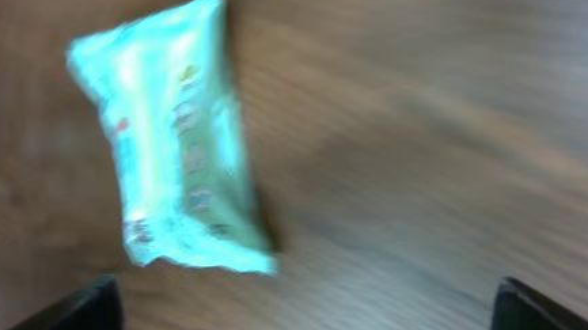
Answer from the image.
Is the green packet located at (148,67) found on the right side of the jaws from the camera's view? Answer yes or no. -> No.
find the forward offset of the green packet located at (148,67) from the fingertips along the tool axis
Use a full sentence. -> The fingertips would draw even with the green packet located at (148,67) after a forward move of 11.4cm.
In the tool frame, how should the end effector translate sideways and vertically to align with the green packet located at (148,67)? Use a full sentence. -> To center the green packet located at (148,67) on the tool axis, the gripper moves 6.9cm to the left and 2.1cm up.
